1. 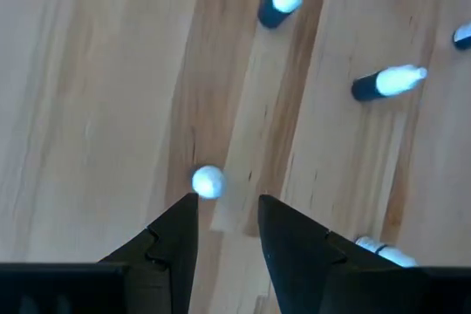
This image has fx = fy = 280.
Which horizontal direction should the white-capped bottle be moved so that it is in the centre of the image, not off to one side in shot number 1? Left.
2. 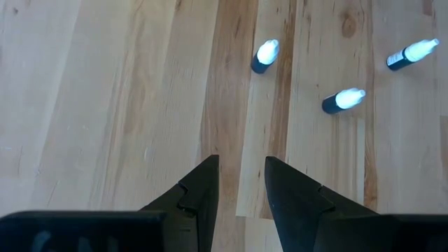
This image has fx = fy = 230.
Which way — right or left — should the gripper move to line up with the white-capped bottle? Right.
